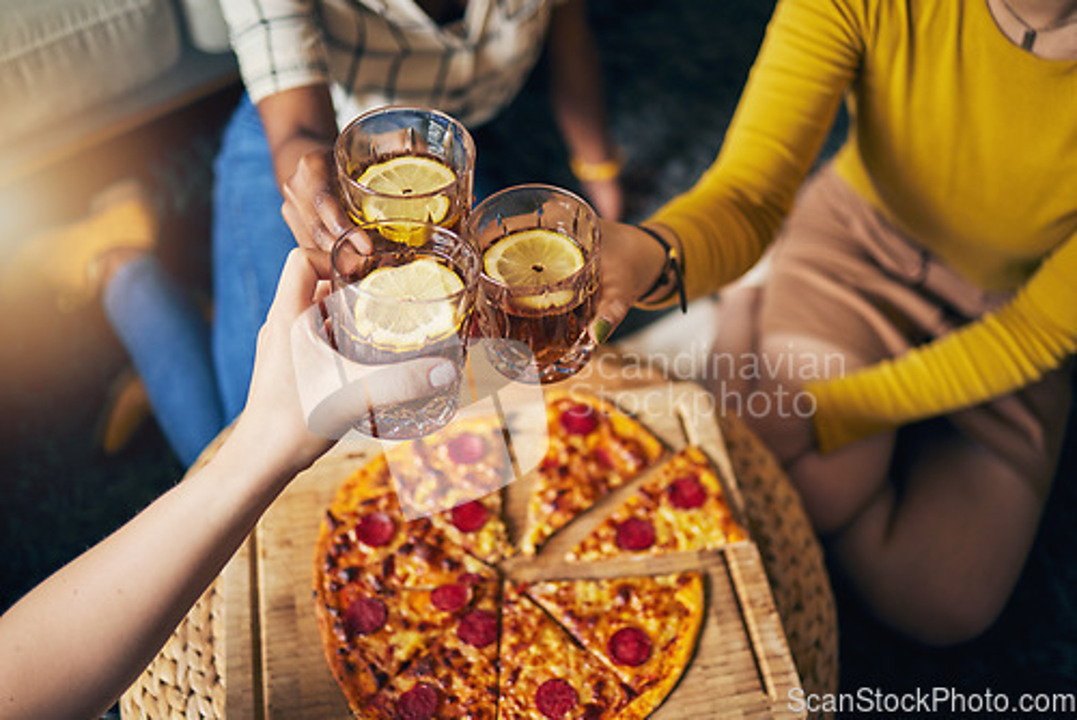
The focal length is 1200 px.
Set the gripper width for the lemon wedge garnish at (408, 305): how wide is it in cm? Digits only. 5
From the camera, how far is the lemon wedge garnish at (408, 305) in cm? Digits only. 59
